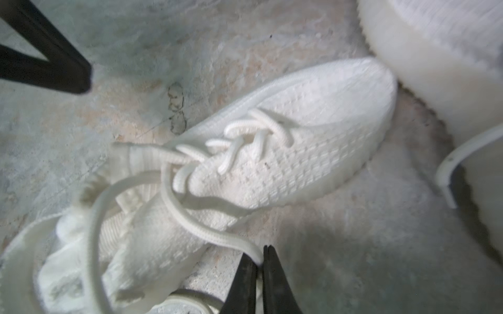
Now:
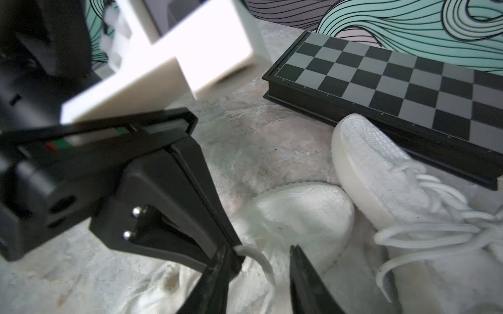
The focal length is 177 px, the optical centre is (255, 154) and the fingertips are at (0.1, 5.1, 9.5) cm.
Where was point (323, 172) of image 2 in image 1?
[341, 56]
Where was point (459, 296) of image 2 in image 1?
out of view
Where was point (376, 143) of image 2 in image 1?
out of view
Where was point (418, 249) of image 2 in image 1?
out of view
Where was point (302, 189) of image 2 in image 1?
[314, 69]
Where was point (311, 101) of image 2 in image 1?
out of view
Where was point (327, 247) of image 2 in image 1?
[355, 140]
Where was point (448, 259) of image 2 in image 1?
out of view
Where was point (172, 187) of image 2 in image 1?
out of view
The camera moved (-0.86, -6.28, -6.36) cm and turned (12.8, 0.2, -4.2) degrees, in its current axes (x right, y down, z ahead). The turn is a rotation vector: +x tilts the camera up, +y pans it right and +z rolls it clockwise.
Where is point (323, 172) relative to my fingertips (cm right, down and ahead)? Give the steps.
Match in image 1: (341, 56)
Lens distortion: small, but non-square pixels can throw off triangulation
Depth ≈ 24.1 cm
Right of the camera ≈ 9.2 cm
Down from the camera ≈ 2.2 cm
From the fingertips = (right, down, depth) - fingertips = (9.2, 2.2, 24.1) - (0.1, 5.1, 9.5) = (9.1, -2.9, 14.6) cm
If I closed now, would that point be between the fingertips? no
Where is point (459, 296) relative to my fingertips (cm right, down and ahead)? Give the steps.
Match in image 1: out of view, so can't triangulate
Depth ≈ 10.7 cm
Right of the camera ≈ 12.4 cm
Down from the camera ≈ 8.1 cm
From the fingertips = (right, down, depth) - fingertips = (12.4, 8.1, 10.7) - (0.1, 5.1, 9.5) = (12.3, 3.0, 1.2) cm
If I closed now, would that point be between the fingertips? no
